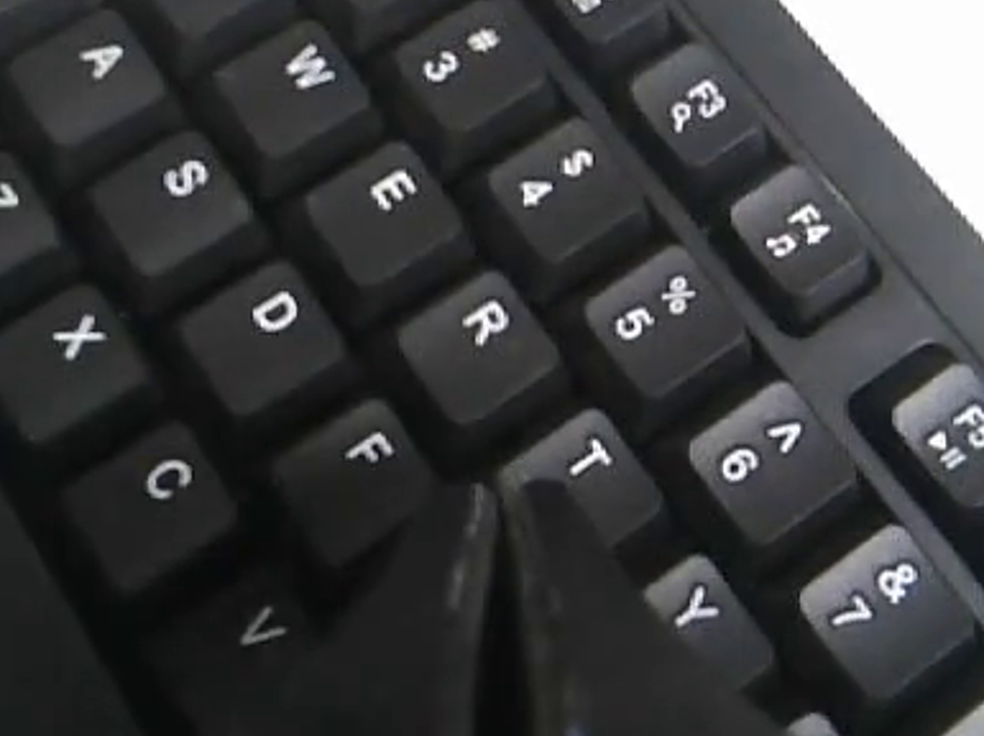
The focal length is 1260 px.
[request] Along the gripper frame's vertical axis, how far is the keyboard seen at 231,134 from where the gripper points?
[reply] up: 1.5 in
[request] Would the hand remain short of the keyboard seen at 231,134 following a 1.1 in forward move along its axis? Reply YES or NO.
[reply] YES
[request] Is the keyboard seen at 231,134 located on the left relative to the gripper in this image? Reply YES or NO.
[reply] YES
